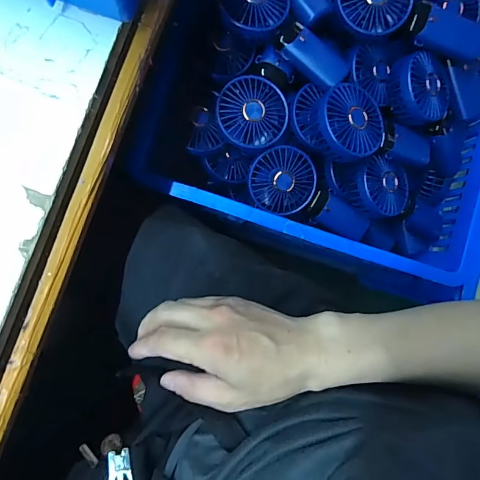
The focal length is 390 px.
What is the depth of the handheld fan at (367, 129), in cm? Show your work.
Edges: (327, 90), (423, 166)
Physical size ≈ 15.2 cm
Size in pixels = √((423 - 327)² + (166 - 90)²) = 122 px
Distance from the camera = focal length · physical size / size in pixels = 390 · 15.2 / 122 = 48.6 cm
